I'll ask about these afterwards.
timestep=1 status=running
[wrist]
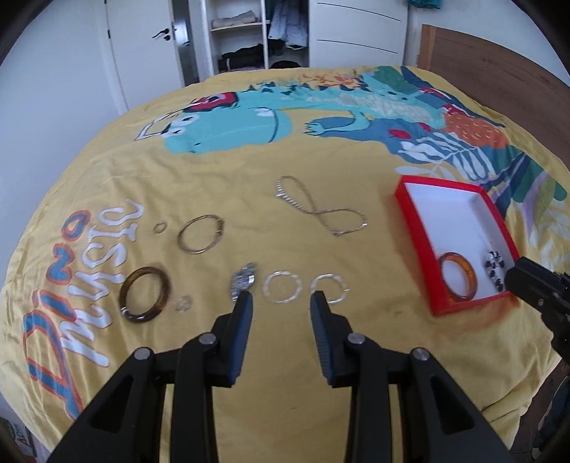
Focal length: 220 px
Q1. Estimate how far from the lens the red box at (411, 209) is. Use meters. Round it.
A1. 0.27

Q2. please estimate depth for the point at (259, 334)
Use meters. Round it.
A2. 0.20

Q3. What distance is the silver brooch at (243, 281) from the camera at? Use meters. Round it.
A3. 0.24

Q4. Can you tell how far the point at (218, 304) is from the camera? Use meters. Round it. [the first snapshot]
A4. 0.22

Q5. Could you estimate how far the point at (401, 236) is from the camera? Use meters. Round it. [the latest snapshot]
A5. 0.27

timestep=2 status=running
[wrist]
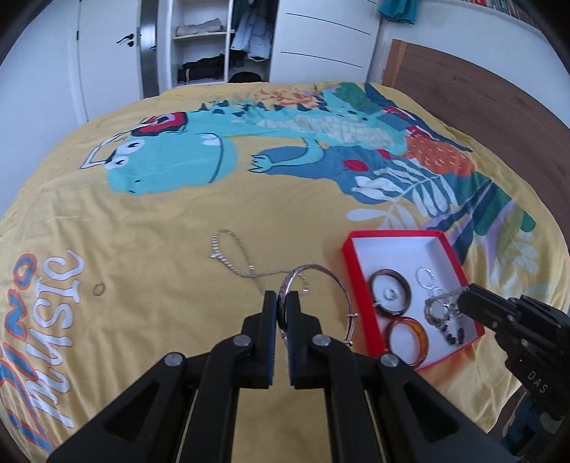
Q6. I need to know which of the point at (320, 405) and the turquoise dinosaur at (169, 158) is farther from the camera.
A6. turquoise dinosaur at (169, 158)

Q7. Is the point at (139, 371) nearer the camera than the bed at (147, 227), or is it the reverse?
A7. point at (139, 371)

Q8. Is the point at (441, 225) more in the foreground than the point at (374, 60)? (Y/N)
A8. Y

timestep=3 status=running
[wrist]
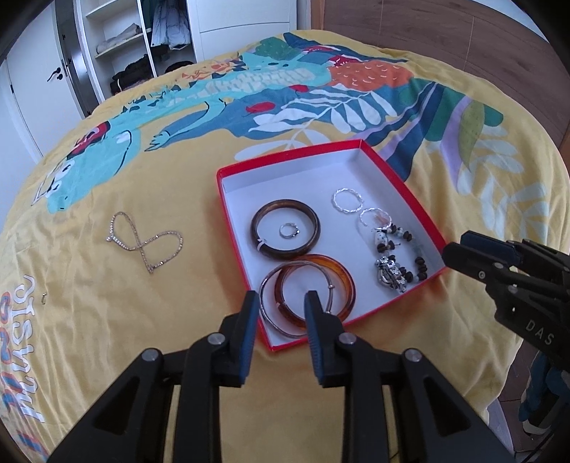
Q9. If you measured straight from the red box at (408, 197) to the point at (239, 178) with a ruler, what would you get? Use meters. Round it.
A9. 0.21

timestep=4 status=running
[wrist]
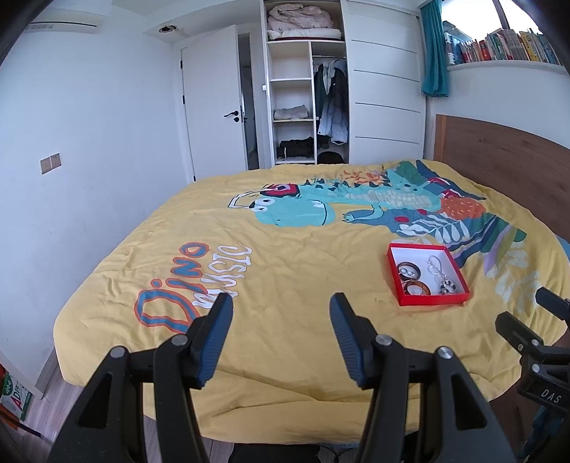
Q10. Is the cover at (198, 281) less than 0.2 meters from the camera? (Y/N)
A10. N

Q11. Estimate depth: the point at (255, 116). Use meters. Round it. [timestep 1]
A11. 0.53

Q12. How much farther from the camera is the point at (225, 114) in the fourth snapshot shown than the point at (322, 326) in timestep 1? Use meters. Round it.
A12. 1.84

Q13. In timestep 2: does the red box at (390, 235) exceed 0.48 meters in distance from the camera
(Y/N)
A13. N

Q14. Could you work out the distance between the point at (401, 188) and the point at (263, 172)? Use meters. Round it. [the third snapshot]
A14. 0.17

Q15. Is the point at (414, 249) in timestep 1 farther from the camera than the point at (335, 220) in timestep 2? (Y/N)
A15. N

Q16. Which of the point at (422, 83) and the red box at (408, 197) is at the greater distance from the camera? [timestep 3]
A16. point at (422, 83)

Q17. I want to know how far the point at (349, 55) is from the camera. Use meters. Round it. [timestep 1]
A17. 1.13

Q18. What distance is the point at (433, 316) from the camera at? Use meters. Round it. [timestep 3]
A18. 0.17

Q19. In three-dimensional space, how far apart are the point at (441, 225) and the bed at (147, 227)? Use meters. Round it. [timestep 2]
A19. 0.56

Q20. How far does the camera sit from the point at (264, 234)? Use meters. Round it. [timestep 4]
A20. 0.74

